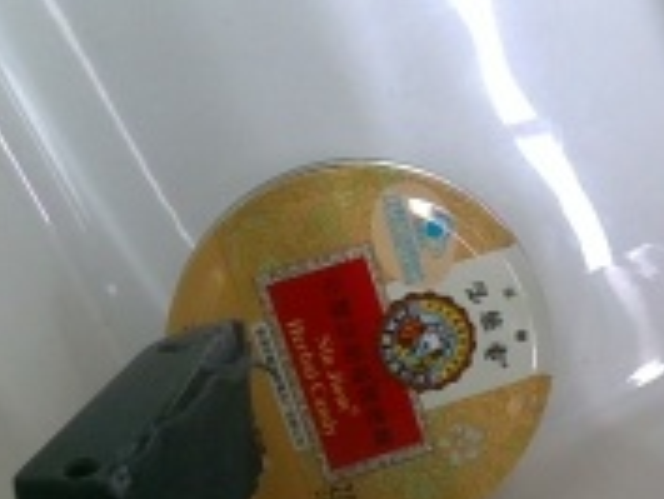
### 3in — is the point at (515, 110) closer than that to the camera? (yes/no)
No.

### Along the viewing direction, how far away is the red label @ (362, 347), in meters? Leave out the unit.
0.148

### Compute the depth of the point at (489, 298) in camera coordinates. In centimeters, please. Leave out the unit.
14.7

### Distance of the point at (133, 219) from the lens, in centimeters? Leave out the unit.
16.6

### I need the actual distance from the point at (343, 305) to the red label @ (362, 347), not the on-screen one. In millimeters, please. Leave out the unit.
8

